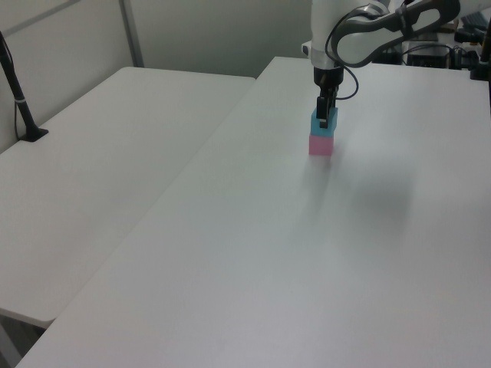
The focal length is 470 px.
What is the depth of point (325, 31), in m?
1.07
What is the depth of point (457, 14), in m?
0.90
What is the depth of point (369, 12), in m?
1.01
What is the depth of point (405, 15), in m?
0.92
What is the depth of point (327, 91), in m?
1.19
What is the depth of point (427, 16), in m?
0.90
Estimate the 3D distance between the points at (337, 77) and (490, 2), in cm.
37.1
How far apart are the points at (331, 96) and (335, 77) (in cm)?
5.9
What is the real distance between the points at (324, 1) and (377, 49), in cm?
17.0
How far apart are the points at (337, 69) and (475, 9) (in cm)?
33.8
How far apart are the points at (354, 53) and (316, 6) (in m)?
0.16
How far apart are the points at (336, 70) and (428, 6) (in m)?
0.29
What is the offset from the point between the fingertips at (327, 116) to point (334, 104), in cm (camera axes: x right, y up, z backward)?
2.0, 3.7, -1.8
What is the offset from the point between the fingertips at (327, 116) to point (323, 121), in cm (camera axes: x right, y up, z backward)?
-2.2, -2.0, 5.4
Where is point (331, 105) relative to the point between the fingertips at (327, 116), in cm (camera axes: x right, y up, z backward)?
-0.5, 1.9, 7.5
